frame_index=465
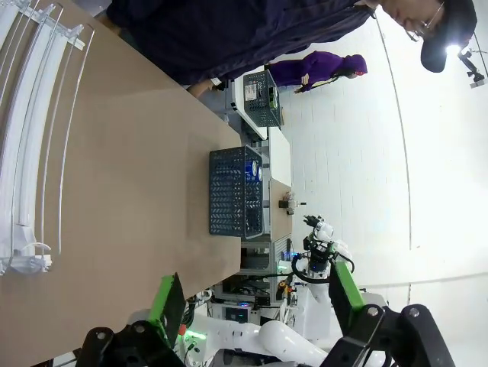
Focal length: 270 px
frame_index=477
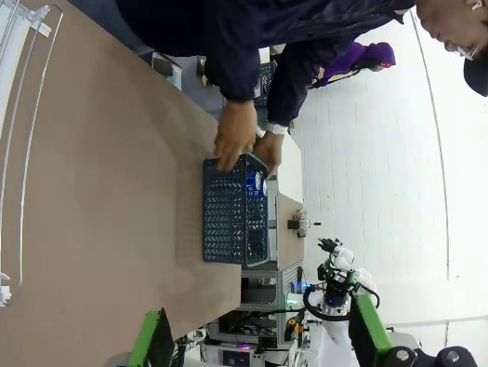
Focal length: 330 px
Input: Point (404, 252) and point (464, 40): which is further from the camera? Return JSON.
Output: {"result": "point (404, 252)"}
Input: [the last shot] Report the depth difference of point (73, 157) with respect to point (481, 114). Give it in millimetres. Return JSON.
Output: {"result_mm": -3168}
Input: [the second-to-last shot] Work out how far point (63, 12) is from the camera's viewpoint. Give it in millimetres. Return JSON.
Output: {"result_mm": 317}
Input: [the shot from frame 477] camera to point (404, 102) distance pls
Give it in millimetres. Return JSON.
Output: {"result_mm": 4102}
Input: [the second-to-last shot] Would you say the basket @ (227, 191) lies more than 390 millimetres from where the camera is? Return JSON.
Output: {"result": true}
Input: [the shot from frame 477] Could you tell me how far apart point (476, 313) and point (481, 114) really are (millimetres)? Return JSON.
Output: {"result_mm": 2573}
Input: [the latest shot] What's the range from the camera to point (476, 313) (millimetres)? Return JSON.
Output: {"result_mm": 3267}
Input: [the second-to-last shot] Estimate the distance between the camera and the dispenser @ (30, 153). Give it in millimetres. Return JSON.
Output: {"result_mm": 303}
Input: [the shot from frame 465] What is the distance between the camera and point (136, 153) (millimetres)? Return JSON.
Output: {"result_mm": 550}
